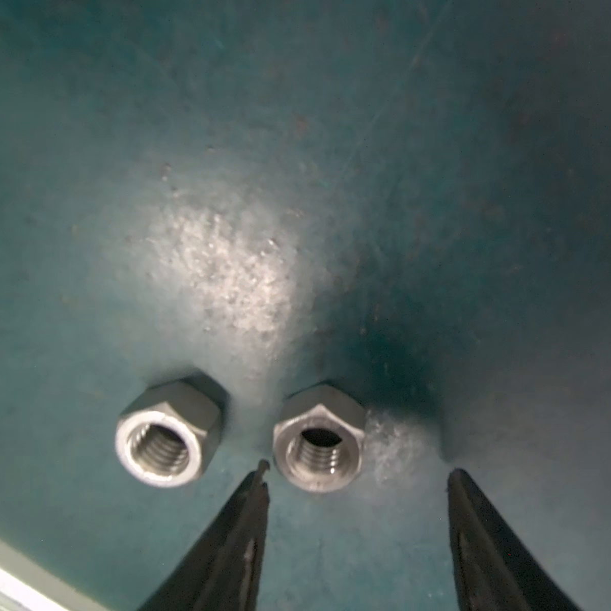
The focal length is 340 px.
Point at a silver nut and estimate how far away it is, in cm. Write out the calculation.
Position in the image: (317, 434)
Edges: (314, 492), (322, 385)
Apparent size = √((322 − 314)² + (492 − 385)²) = 107 px
Actual size ≈ 2.9 cm
Distance = focal length × actual size ÷ apparent size = 340 × 2.9 ÷ 107 = 9.2 cm
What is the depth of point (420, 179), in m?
0.084
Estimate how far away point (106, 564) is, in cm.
12.2
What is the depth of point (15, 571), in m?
0.122
